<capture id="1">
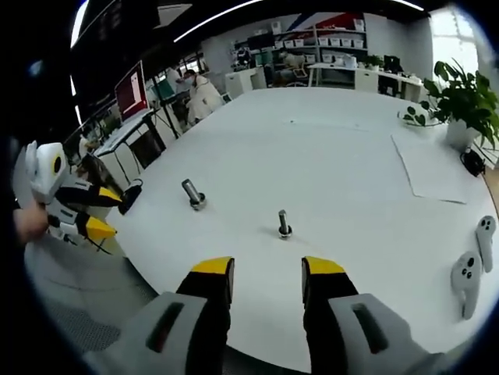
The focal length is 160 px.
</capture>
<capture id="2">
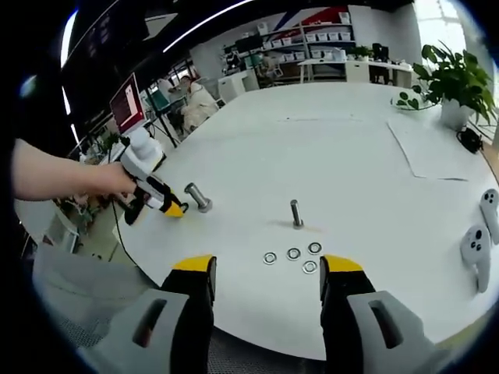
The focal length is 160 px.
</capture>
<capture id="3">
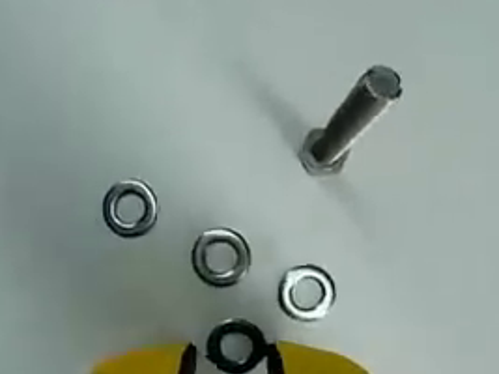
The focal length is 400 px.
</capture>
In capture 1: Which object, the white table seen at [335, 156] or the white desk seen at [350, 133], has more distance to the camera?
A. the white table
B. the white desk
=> B.
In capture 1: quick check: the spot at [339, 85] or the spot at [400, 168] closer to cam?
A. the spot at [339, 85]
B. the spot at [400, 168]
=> B.
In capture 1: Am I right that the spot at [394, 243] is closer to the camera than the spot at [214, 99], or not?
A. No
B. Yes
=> B.
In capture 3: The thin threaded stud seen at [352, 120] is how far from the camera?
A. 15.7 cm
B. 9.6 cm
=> B.
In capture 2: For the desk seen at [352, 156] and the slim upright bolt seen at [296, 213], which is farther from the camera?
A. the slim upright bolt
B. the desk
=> B.
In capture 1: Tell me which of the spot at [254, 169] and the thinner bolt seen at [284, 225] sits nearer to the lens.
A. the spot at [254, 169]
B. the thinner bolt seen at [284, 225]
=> B.
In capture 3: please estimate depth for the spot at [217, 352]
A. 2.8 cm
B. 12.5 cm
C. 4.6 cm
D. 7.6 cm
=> B.
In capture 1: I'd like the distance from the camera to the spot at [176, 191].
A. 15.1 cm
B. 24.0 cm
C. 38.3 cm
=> C.
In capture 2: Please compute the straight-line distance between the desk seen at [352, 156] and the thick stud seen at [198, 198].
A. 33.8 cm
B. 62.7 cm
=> A.
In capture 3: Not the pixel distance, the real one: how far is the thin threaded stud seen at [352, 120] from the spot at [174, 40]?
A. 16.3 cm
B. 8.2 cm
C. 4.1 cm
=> B.
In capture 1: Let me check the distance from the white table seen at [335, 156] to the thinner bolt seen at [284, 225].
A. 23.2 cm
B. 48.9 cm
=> A.
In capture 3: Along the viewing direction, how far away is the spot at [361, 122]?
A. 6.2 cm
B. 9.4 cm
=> B.
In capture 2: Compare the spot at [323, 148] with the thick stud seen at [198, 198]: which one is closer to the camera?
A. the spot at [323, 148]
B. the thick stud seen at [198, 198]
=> B.
